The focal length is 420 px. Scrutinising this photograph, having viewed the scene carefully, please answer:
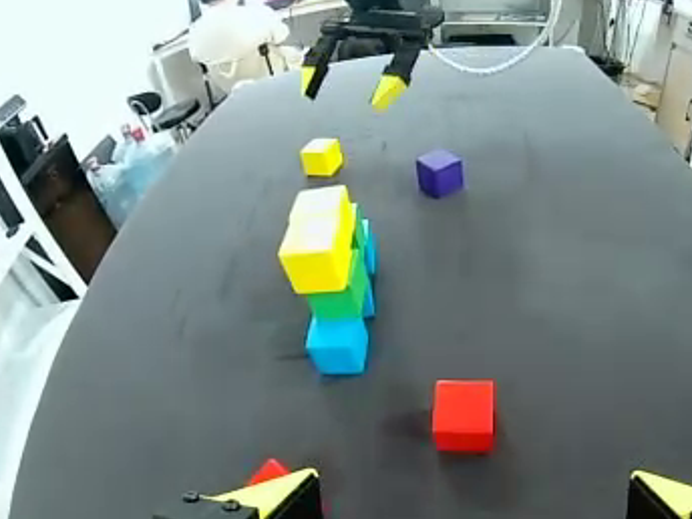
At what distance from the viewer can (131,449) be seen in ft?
0.875

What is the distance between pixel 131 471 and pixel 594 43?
122.73 inches

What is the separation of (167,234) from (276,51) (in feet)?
6.119

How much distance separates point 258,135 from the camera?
0.591 meters

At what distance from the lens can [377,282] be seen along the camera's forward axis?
0.320 meters

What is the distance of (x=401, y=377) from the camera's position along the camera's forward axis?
254mm

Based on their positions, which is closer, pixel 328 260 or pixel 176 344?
pixel 328 260

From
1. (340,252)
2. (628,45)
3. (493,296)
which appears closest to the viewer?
(340,252)

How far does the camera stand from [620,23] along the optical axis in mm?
1903

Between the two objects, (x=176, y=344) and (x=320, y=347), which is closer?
(x=320, y=347)

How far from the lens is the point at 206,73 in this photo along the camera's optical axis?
80.26 inches

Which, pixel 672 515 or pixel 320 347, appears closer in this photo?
pixel 672 515

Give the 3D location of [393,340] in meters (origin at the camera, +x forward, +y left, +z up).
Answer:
(0.277, -0.031, -0.054)

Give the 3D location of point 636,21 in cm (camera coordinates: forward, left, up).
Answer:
(173.1, -148.5, 147.1)

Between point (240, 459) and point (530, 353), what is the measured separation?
7.75 inches

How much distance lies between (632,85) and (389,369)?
2667 mm

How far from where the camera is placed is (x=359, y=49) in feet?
7.532

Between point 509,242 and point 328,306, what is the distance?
15.9cm

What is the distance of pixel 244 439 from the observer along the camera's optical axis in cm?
25.1

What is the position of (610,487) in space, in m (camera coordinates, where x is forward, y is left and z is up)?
(0.166, -0.133, -0.120)

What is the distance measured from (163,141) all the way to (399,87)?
1.967 meters

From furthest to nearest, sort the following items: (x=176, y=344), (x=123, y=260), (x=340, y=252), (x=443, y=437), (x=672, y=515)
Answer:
(x=123, y=260) > (x=176, y=344) > (x=340, y=252) > (x=443, y=437) > (x=672, y=515)

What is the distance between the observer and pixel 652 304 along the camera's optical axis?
0.788 feet
